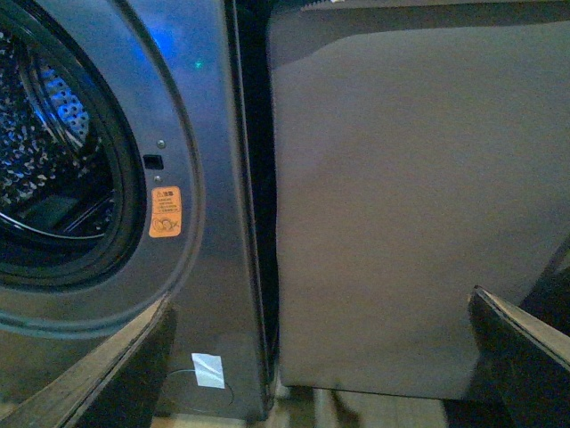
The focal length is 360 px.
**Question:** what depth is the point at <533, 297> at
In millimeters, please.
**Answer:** 397 mm

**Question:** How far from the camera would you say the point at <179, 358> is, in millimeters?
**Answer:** 490 mm

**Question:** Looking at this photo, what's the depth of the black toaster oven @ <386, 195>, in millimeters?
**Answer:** can't see any black toaster oven

